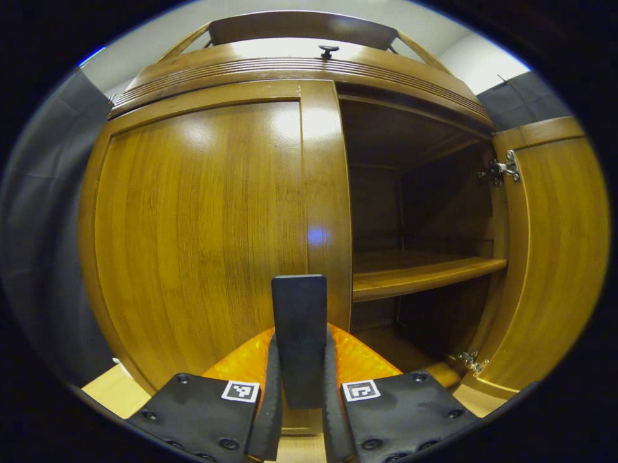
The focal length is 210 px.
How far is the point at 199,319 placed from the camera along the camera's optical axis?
14.5 cm

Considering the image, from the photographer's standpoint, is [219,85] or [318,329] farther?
[219,85]

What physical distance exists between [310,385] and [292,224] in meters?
0.13

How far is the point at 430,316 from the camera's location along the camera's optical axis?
0.38m

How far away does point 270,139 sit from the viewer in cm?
15.3

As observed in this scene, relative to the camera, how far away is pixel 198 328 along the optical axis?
144mm

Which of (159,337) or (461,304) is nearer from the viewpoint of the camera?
(159,337)

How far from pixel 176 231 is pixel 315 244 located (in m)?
0.11

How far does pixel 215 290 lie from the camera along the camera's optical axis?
0.483 feet

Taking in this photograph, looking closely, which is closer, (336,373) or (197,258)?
(336,373)

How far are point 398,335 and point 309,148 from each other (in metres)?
0.56

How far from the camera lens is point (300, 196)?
6.10 inches

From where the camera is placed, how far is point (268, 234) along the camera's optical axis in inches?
6.00

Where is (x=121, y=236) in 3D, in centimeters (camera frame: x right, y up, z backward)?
(-17.3, -0.4, -13.2)

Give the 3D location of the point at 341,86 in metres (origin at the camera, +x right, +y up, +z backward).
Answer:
(0.039, 0.183, -0.173)

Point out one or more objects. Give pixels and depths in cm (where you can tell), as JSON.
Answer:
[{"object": "dark upright handle", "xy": [299, 334], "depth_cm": 10.5}, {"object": "wooden shelf", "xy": [417, 270]}, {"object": "shoe cabinet", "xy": [301, 67]}]

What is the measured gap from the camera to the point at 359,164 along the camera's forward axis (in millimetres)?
503

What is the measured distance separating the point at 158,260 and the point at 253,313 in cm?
9.7
